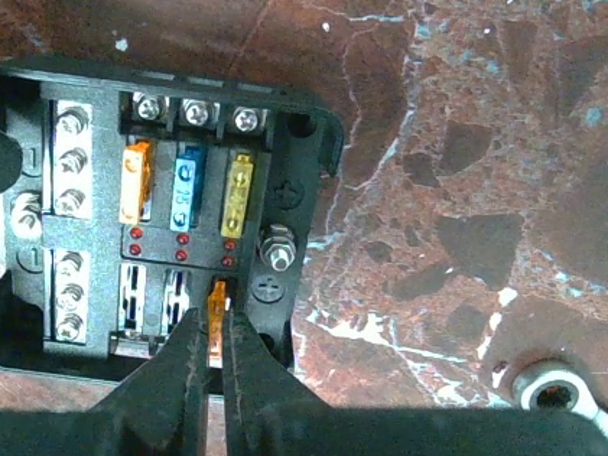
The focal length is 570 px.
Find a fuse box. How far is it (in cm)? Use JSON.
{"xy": [162, 199], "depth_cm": 14.4}
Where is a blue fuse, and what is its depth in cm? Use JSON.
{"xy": [191, 163], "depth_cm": 13.3}
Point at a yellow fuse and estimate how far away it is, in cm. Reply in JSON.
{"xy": [241, 166], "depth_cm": 13.5}
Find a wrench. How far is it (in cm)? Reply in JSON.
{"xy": [546, 384], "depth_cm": 18.4}
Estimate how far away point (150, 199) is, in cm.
14.3
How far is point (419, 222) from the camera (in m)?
0.171
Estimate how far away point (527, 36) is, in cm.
14.7
